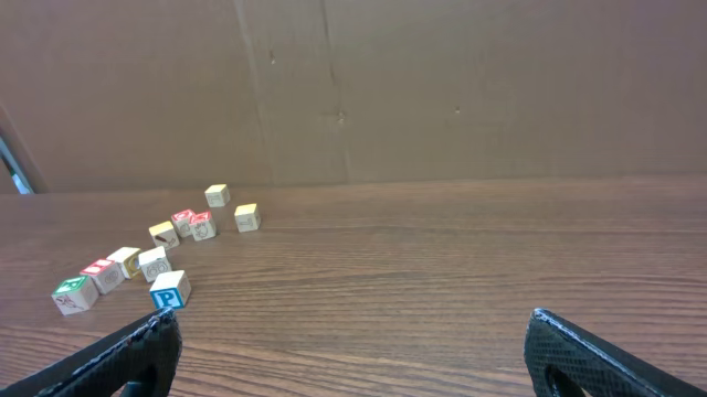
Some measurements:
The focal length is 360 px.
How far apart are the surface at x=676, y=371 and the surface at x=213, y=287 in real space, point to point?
Roughly 0.433 m in a straight line.
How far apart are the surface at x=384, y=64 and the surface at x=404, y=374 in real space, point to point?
Roughly 0.438 m in a straight line.
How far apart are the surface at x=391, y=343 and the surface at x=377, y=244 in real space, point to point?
Roughly 0.162 m in a straight line.
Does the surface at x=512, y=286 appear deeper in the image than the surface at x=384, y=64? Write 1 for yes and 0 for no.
0
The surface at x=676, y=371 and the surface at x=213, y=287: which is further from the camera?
The farther one is the surface at x=213, y=287.
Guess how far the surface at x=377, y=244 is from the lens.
It's roughly 0.463 m from the lens.
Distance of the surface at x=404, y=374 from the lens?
Approximately 0.286 m.
